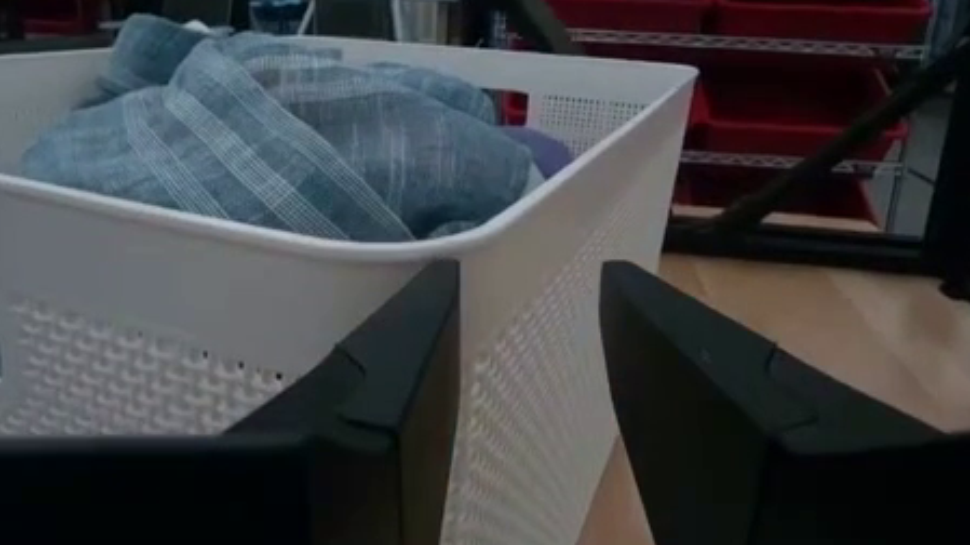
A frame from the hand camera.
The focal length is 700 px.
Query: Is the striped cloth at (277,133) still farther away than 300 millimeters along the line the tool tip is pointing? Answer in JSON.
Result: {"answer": false}
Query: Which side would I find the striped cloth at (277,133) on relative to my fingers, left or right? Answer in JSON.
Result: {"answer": "left"}
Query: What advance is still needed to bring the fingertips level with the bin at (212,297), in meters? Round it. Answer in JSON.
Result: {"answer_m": 0.02}
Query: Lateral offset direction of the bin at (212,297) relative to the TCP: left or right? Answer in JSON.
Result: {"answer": "left"}
